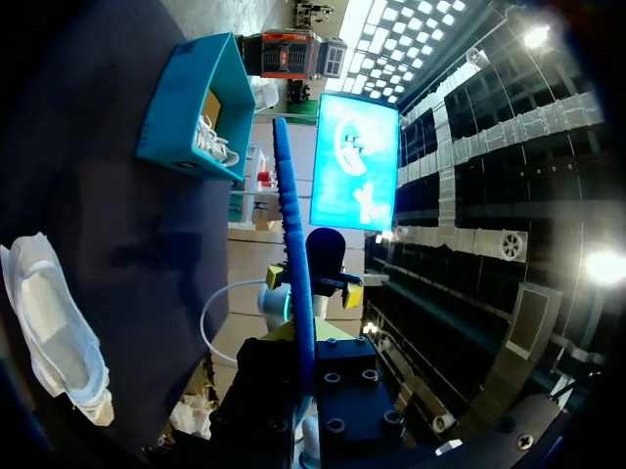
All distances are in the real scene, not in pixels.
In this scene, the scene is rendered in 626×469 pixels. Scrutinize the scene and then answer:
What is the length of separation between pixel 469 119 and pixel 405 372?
23.039ft

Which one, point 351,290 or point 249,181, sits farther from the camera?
point 249,181

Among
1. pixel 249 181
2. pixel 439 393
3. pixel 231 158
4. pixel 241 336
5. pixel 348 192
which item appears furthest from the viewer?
pixel 439 393

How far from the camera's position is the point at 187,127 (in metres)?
0.269

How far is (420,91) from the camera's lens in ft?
15.644

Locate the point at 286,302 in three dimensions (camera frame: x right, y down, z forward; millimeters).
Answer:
(-62, 157, 498)

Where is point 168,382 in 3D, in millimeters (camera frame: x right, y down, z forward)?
(-385, 388, 358)

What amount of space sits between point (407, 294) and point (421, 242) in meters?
1.532

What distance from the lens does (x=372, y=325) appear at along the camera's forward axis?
695.6 centimetres

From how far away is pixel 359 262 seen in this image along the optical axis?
2.323 meters

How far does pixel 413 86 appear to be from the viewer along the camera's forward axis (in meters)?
4.963

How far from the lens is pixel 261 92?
1.658 meters

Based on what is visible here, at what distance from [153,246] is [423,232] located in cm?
602.8

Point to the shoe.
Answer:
(54, 322)

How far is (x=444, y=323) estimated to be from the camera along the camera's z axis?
3.778m

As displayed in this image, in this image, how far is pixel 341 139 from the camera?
1382mm

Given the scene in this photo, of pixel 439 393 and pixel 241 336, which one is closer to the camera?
pixel 241 336

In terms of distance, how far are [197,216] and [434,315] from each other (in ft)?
17.257

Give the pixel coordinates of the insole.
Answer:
(293,234)
